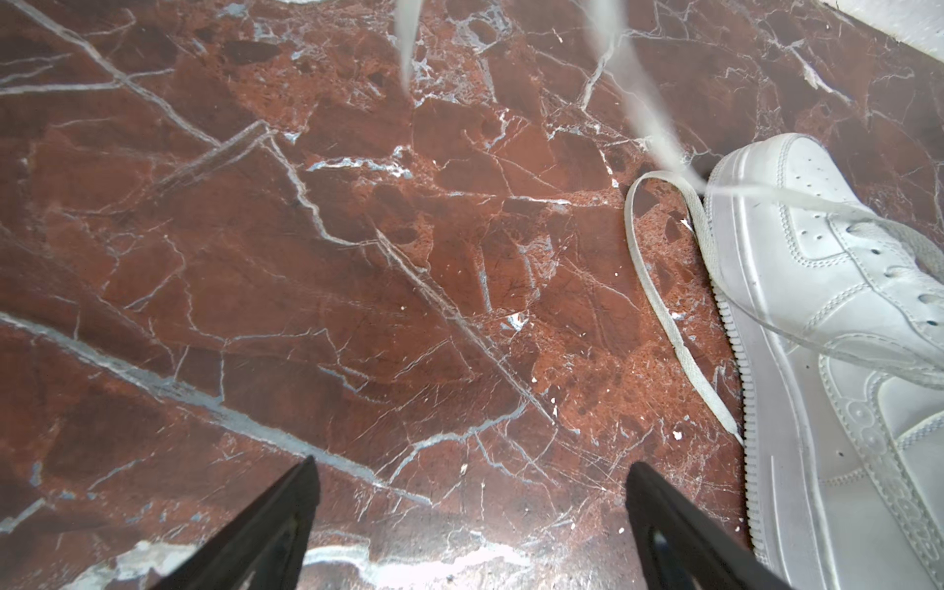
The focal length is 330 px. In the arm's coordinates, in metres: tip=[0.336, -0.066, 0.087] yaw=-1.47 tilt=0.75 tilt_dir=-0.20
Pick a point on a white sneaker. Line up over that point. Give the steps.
White sneaker: pixel (843, 433)
Where the gripper would land: (425, 440)
Offset right in the image ≈ 0.202 m
Offset up in the image ≈ 0.002 m
Image right, in the arm's axes = (cos(yaw), sin(yaw)) = (cos(-1.47), sin(-1.47)) = (0.101, -0.995)
Image up, in the arm's axes = (-sin(yaw), cos(yaw)) = (0.995, 0.101)
Move = offset right · image right + offset up · image up = 0.202 · (0.101, -0.995) + 0.002 · (0.995, 0.101) = (0.022, -0.201) m
Goal = tip + move = (0.336, -0.066) + (0.022, -0.201) = (0.358, -0.267) m
Length of the move = √(0.022² + (-0.201)²) = 0.202 m
Lined up before the move (within 0.02 m)? 0.202 ≥ 0.02, so no
